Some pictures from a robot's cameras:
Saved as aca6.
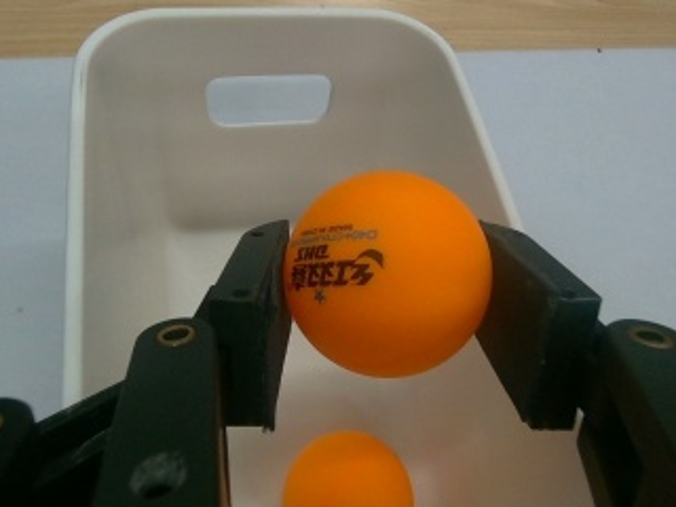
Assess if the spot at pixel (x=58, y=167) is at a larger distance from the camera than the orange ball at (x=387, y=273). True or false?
true
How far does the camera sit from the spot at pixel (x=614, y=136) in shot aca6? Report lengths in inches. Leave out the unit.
10.4
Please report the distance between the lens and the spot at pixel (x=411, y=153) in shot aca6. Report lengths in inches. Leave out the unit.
6.2
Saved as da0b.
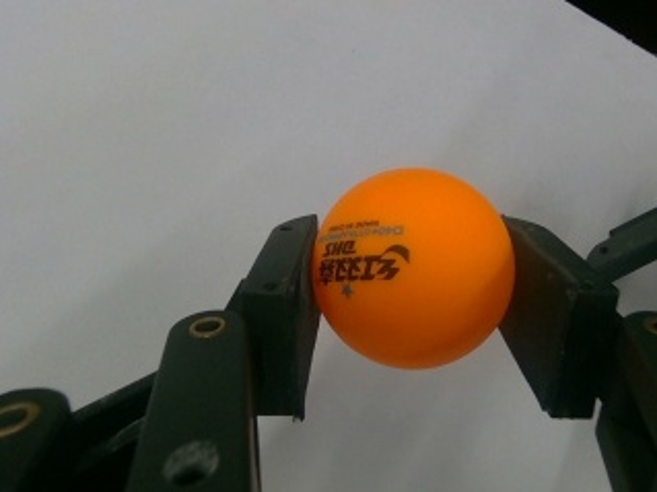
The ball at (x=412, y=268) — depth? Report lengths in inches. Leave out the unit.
3.0
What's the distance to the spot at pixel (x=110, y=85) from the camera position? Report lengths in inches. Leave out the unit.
7.3
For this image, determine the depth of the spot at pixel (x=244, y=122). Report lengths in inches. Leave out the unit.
7.5
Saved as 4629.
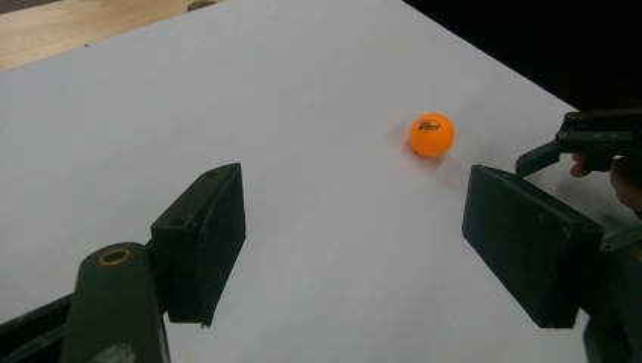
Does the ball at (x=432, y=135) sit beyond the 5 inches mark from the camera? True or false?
true
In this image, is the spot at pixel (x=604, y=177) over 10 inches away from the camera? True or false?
true
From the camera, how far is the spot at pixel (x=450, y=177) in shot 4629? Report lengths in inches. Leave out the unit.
12.2
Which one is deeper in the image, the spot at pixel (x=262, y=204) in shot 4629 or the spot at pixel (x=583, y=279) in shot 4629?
spot at pixel (x=262, y=204) in shot 4629
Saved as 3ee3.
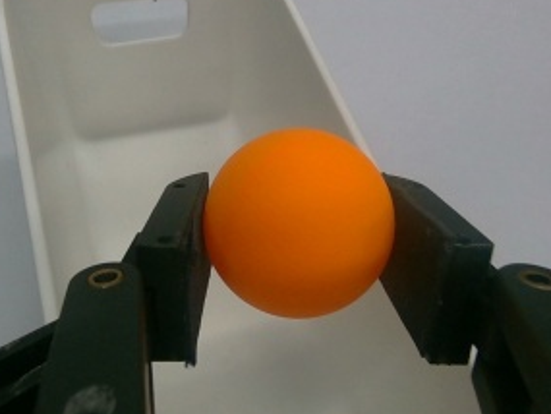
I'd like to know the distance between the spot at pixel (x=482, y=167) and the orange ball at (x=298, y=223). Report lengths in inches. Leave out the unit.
8.7
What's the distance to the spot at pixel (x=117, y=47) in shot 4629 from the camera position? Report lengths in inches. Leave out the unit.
11.7
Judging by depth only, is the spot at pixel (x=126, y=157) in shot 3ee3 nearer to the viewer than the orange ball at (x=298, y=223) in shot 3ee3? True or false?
false
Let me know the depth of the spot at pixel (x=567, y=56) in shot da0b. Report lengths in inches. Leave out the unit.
10.2
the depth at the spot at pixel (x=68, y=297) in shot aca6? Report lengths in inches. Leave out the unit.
3.2
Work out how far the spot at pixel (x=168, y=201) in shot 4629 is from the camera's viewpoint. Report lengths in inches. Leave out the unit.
9.0
